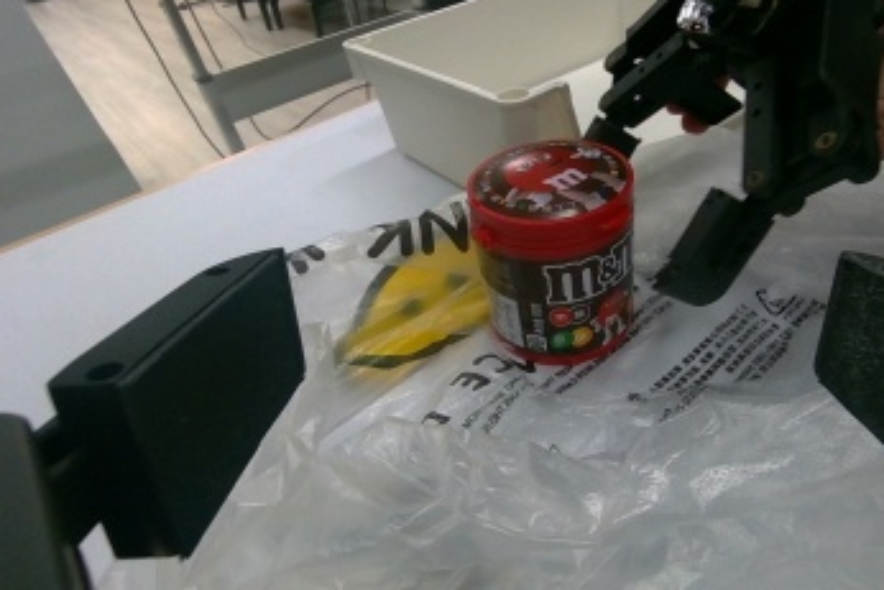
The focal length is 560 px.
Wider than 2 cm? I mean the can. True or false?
true

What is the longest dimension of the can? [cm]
approximately 9 cm

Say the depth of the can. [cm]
approximately 20 cm

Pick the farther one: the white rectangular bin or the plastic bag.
the white rectangular bin

